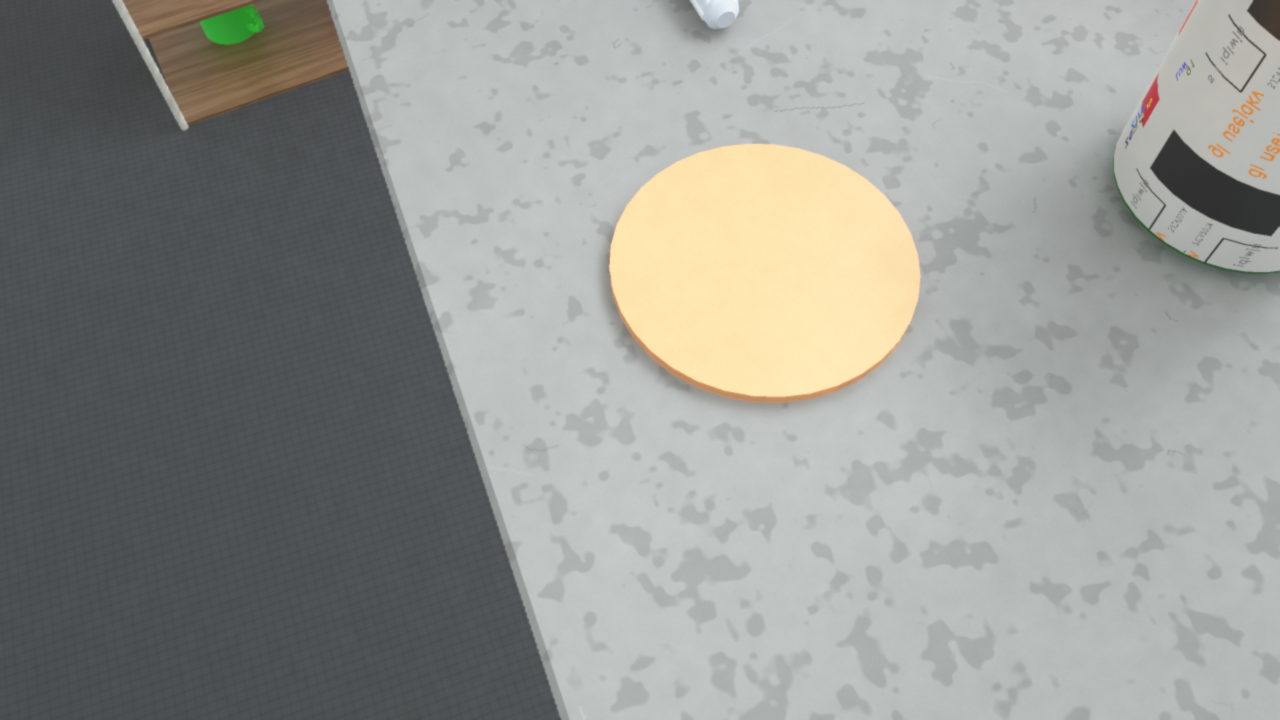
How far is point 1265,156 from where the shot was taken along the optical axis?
298 mm

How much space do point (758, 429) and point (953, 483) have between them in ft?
0.188

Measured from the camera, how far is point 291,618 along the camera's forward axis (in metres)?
1.204

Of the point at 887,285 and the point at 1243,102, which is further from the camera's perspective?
the point at 887,285

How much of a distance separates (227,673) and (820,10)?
3.430 feet

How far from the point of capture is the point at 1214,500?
302 mm

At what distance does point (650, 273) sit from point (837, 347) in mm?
63

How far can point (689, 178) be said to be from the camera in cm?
35.7

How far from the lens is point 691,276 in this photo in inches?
13.24

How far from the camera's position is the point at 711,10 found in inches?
15.27

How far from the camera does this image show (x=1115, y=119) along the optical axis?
0.375 m

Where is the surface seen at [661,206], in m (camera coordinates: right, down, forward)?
(0.007, -0.051, 0.351)

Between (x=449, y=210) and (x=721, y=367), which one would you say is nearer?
(x=721, y=367)

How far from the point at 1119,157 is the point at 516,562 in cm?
23.7

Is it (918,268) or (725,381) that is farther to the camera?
(918,268)

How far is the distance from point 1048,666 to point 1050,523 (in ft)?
0.133

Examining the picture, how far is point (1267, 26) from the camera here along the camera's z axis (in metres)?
0.276

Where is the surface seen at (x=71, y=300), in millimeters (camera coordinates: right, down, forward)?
(-760, -80, 1425)

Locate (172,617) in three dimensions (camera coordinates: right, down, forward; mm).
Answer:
(-529, 291, 1205)

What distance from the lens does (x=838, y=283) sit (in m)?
0.335

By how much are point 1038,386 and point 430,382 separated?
1.109 m
